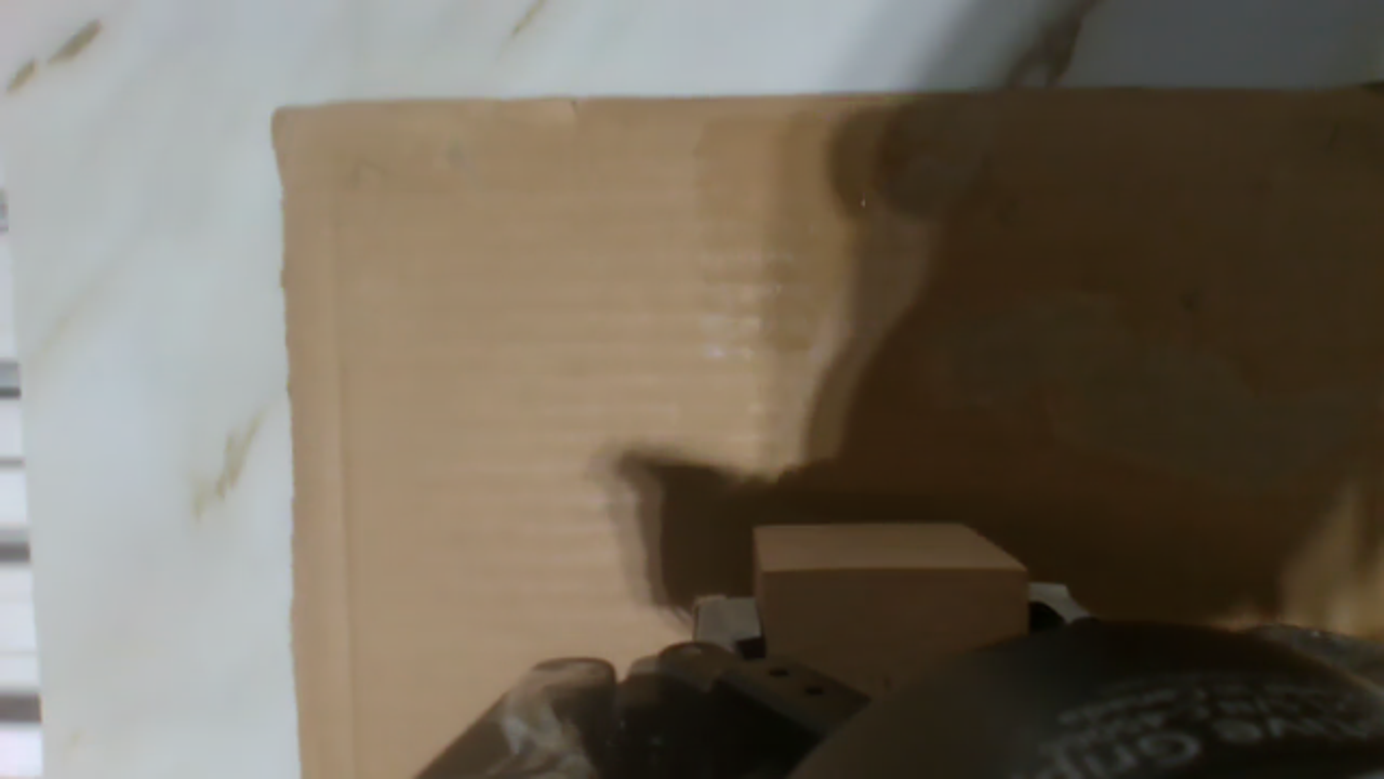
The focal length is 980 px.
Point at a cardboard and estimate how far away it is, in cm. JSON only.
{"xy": [991, 310], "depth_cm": 24.8}
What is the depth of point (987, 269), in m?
0.247
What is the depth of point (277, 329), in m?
0.254
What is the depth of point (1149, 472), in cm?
25.0
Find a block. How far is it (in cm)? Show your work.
Pixel: (887, 596)
Edges: (760, 609), (1026, 609)
Size in pixels = 1026 − 760 = 266 px
Real size ≈ 4.4 cm
Depth = focal length × real size ÷ size in pixels = 980 × 4.4 ÷ 266 = 16.2 cm
